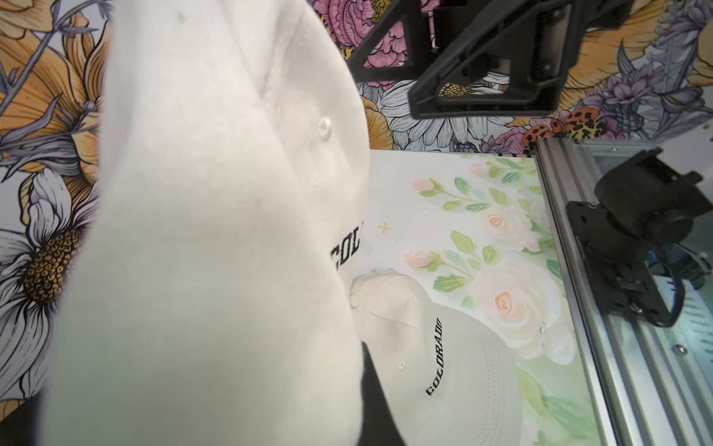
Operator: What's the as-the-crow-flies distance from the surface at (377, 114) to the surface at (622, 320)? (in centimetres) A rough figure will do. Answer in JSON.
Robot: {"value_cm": 60}
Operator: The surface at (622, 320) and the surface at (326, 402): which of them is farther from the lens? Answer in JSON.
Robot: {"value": "surface at (622, 320)"}
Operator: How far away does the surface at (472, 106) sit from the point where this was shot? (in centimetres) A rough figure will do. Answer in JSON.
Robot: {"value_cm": 14}
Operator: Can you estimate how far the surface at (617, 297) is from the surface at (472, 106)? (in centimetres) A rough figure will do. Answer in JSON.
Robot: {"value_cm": 39}
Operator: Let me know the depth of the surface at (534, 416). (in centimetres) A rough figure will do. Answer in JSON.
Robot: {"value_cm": 28}
